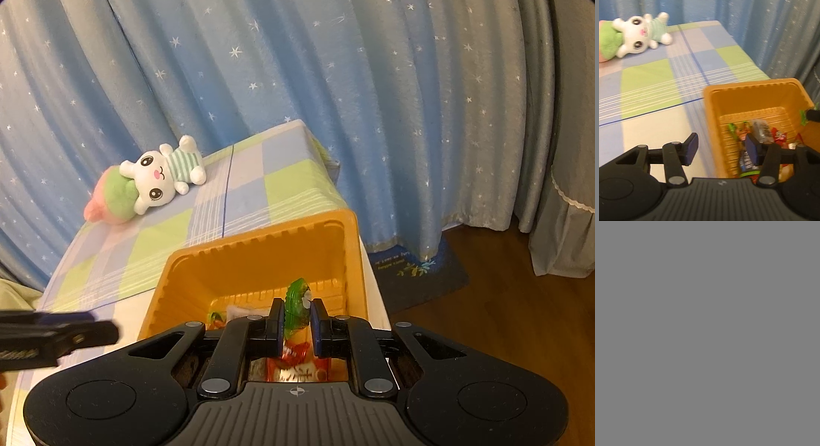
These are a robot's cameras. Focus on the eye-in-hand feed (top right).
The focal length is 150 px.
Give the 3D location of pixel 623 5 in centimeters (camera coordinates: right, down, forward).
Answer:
(-34.5, -39.1, 42.6)

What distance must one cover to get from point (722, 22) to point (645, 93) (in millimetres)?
615

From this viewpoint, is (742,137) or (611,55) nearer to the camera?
(742,137)

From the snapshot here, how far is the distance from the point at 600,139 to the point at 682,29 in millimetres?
481

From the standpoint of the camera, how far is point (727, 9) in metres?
0.675

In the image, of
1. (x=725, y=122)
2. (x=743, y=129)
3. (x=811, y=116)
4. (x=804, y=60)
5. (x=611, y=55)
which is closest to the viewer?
(x=811, y=116)

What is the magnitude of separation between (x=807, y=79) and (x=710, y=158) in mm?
1249

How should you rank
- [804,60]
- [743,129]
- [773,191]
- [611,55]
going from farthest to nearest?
1. [804,60]
2. [611,55]
3. [743,129]
4. [773,191]

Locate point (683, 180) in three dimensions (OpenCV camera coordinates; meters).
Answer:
(-0.012, 0.032, 0.064)

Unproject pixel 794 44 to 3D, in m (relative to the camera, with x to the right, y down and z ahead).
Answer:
(0.643, -0.496, 0.969)

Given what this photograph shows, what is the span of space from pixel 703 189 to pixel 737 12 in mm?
858

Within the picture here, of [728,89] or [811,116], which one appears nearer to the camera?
[811,116]

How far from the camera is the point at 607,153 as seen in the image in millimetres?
262

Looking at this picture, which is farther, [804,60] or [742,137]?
[804,60]

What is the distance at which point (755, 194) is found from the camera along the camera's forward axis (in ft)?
0.173

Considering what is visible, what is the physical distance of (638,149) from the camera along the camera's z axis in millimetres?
92

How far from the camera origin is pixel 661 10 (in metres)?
0.580

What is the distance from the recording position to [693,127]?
1.007ft

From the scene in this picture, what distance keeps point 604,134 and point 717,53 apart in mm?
378

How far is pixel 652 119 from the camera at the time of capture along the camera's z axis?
0.314 m

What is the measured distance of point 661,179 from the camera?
24.5cm

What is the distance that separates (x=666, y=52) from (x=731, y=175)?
0.389m

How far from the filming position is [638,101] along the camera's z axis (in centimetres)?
33.8
